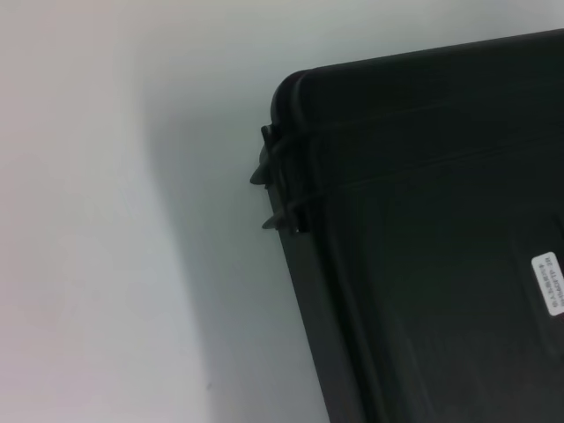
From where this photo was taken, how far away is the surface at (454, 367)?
About 24 centimetres

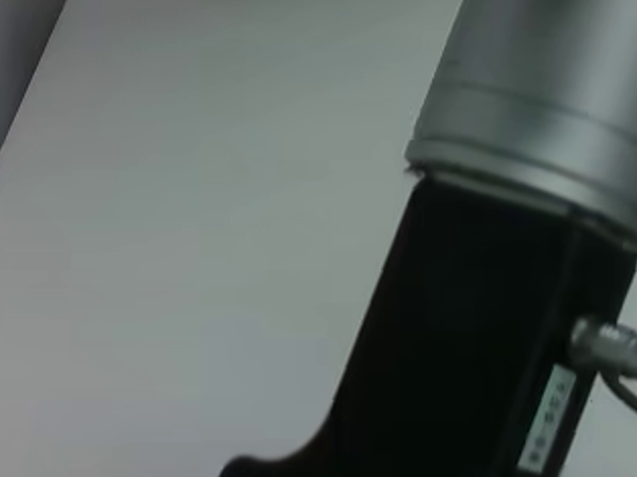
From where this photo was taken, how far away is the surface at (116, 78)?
About 72 centimetres

